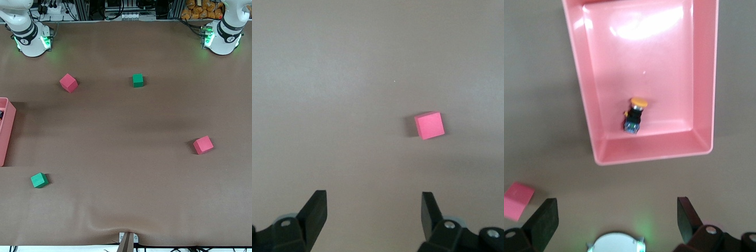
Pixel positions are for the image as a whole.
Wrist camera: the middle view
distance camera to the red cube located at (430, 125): 57.3 centimeters.
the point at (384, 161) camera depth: 64.7 centimeters.
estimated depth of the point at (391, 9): 59.8 centimeters.
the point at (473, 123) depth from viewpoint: 62.9 centimeters.
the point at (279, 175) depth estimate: 65.9 centimeters.
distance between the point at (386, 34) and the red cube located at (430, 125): 27.8 centimeters.
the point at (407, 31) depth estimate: 60.4 centimeters.
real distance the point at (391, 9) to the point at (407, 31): 7.0 centimeters.
